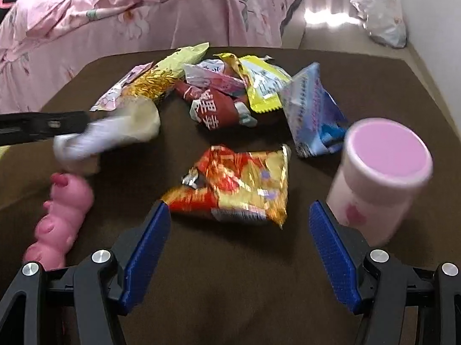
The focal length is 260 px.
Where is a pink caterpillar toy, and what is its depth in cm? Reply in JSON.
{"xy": [57, 229], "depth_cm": 14.3}
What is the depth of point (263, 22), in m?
0.559
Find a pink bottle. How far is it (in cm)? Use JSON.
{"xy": [385, 167], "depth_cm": 11.3}
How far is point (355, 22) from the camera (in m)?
1.817
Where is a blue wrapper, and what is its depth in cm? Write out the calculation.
Position in the image: (317, 123)
Opposite edges: (301, 70), (327, 153)
Size in the image = sqrt((327 - 301)^2 + (153 - 70)^2) = 87 px
Real size ≈ 6.7 cm
Depth = focal length * real size / size in the image = 260 * 6.7 / 87 = 20.0 cm
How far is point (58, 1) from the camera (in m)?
0.522
